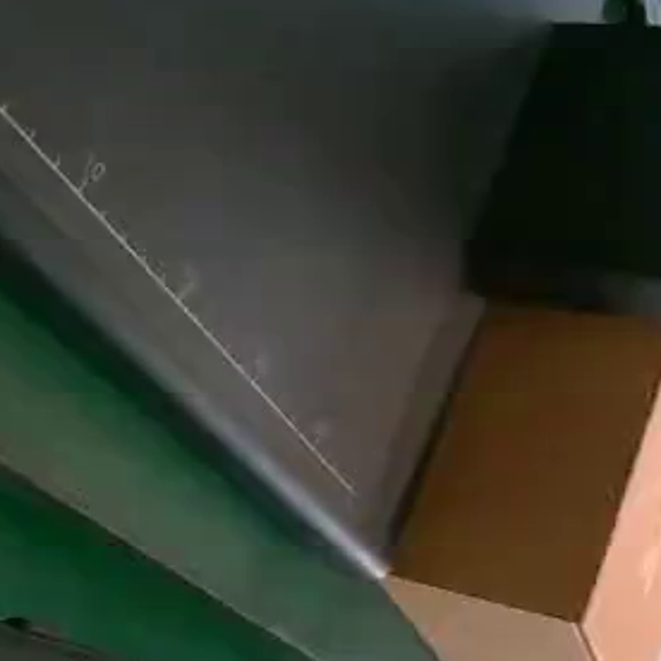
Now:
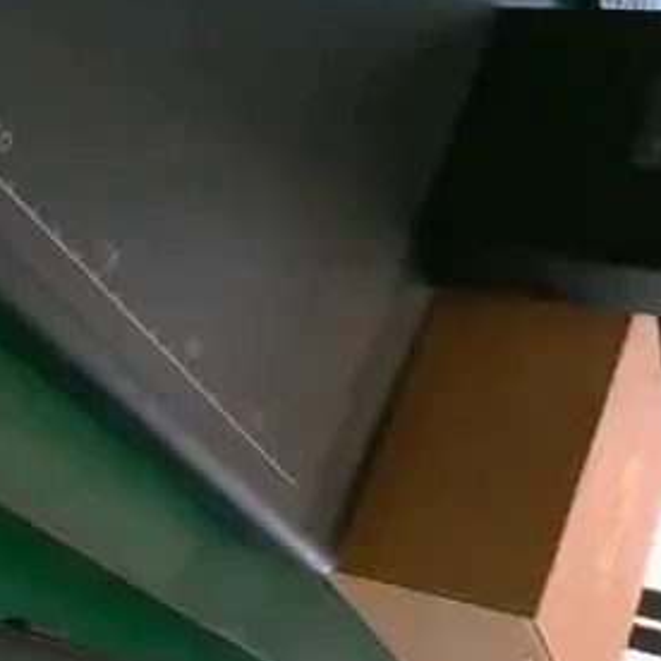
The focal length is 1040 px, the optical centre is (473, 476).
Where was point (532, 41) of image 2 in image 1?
[584, 58]
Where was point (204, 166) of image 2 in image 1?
[276, 189]
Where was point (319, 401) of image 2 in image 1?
[376, 410]
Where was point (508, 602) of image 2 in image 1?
[555, 606]
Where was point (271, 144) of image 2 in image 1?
[337, 165]
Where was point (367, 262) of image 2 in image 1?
[422, 275]
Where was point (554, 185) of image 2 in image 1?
[604, 199]
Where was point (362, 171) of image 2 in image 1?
[420, 187]
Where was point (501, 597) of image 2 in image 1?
[548, 602]
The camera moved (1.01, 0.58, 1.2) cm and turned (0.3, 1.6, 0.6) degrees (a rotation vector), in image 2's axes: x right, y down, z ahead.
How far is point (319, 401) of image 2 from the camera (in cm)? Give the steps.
In image 1: (376, 410)
Lens distortion: small
Without the rotation = (376, 410) rotated by (-0.3, -1.6, -0.6) degrees = (346, 416)
Parallax in x = 346 - 319 = 27 px
Pixels from centre = 346 - 473 = -127 px
Depth = (focal length × move right - pixels from centre × move ahead) / parallax = (1040 × 1.01 - (-127) × 1.2) / 27 = (1050.4 - (-152.4)) / 27 = 1202.8 / 27 = 44.5 cm
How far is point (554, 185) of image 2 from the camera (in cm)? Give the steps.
In image 1: (604, 199)
Lens distortion: small
Without the rotation = (604, 199) rotated by (-0.3, -1.6, -0.6) degrees = (572, 204)
Parallax in y = 204 - 185 = 19 px
Pixels from centre = 204 - 476 = -272 px
Depth = (focal length × move down - pixels from centre × move ahead) / parallax = (1040 × 0.58 - (-272) × 1.2) / 19 = (603.2 - (-326.4)) / 19 = 929.6 / 19 = 48.9 cm
